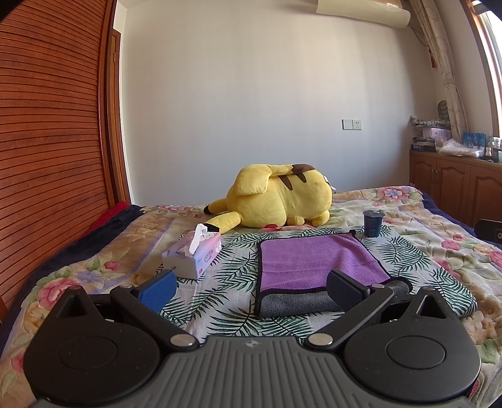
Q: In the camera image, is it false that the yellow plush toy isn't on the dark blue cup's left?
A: yes
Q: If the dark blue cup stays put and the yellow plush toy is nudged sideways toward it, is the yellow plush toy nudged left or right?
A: right
